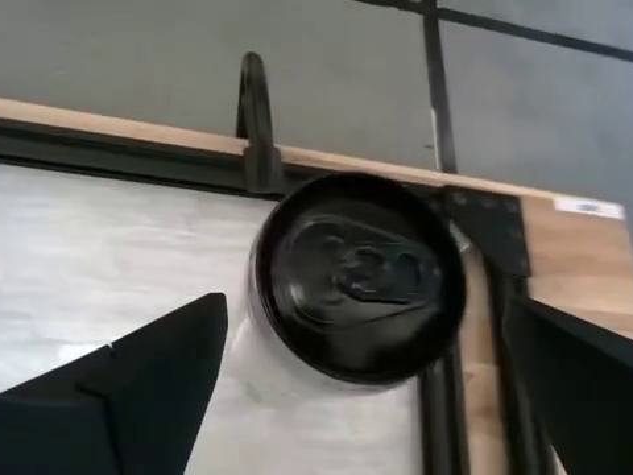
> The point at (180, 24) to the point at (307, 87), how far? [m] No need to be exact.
Straight line: 0.47 metres.
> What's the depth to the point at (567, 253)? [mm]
Close to 280 millimetres.
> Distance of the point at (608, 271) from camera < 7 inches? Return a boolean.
false
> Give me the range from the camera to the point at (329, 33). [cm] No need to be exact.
Looks like 151 centimetres.
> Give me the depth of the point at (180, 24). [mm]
1399 millimetres.
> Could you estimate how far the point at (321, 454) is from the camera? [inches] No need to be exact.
Roughly 9 inches from the viewpoint.
